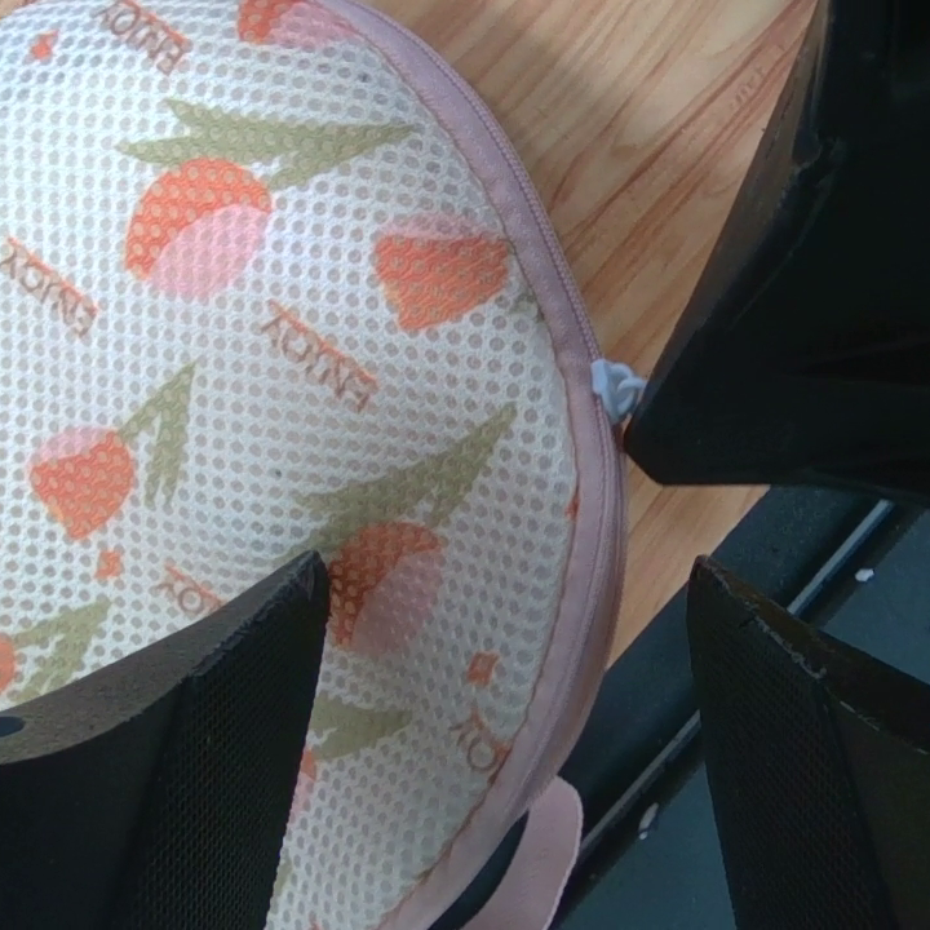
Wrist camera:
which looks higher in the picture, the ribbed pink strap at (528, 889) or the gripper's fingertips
the gripper's fingertips
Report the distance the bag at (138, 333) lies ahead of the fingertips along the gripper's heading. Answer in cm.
3.3
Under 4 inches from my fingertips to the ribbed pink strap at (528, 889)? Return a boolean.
true
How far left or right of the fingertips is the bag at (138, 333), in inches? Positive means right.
-2.6
